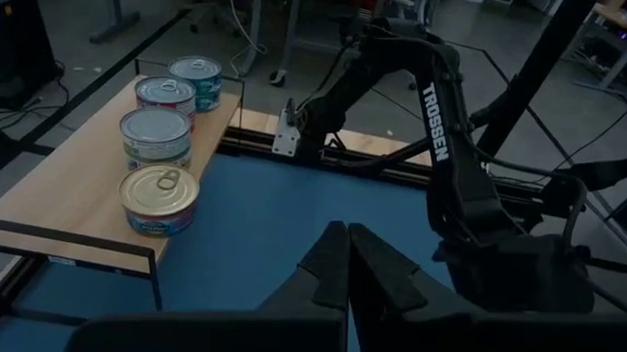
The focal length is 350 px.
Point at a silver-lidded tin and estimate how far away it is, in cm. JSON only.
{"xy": [168, 91], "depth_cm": 52.3}
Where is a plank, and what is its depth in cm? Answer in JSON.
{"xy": [62, 199], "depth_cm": 41.0}
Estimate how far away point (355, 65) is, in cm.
55.5
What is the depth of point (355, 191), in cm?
76.0
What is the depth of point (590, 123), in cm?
346.4
